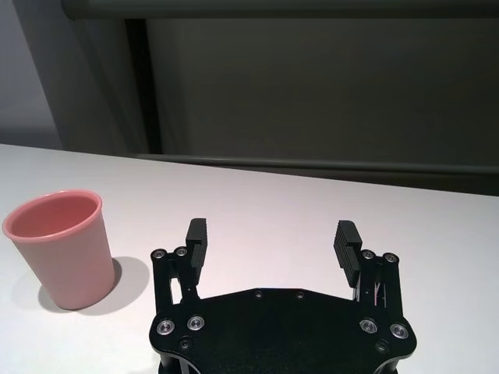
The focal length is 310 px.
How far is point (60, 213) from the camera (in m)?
0.26
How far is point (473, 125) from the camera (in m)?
0.83
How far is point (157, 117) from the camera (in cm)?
96.4
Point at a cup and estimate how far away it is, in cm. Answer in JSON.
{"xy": [65, 246], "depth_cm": 21.8}
